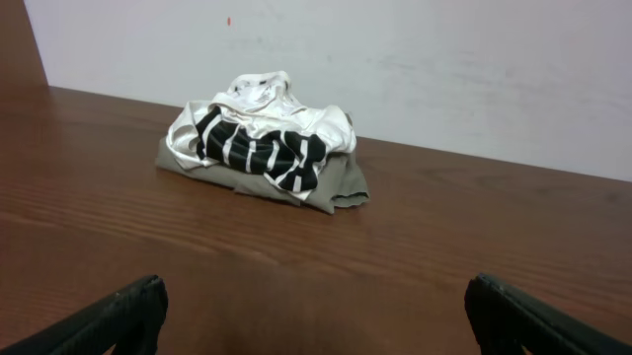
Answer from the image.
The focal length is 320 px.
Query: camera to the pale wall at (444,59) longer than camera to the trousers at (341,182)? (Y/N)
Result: Y
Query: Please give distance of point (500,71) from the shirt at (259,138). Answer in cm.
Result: 42.9
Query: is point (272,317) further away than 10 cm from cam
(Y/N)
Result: Y
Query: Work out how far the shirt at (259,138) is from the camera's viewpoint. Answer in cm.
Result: 38.0
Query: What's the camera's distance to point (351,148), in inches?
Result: 16.2
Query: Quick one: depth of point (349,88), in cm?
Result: 57.2
